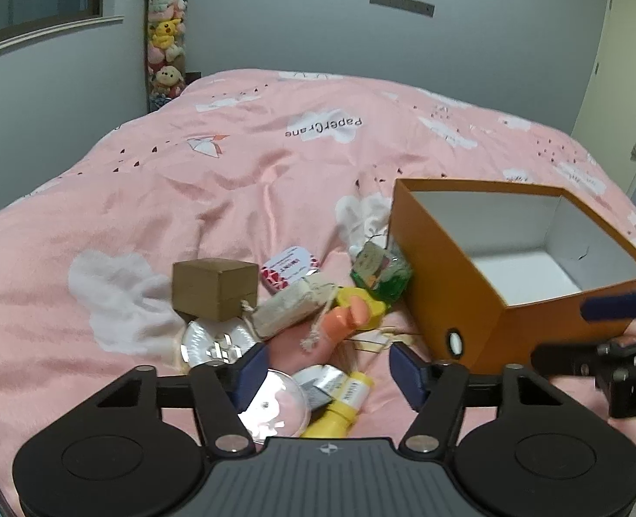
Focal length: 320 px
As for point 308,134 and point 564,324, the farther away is point 308,134.
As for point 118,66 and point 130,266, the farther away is point 118,66.
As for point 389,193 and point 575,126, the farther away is point 575,126.
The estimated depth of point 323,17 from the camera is 64.0 inches.
